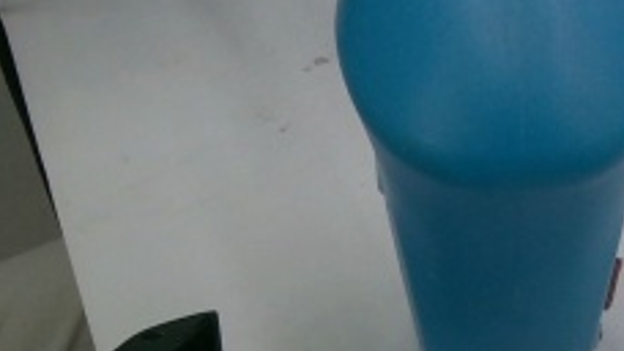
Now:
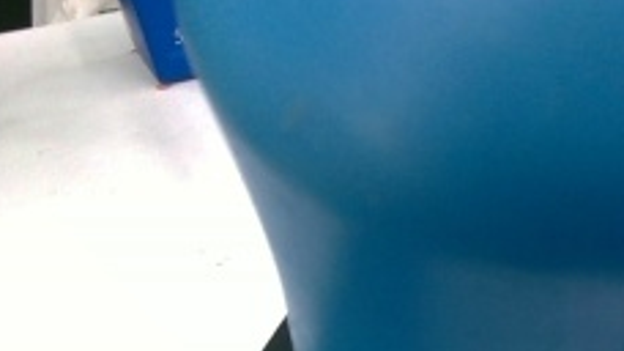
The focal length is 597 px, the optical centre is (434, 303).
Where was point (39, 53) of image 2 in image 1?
out of view
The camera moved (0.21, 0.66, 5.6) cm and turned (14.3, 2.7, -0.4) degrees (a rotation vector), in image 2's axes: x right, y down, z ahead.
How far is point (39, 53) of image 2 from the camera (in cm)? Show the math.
In image 1: out of view, so can't triangulate
Estimated depth ≈ 49.8 cm
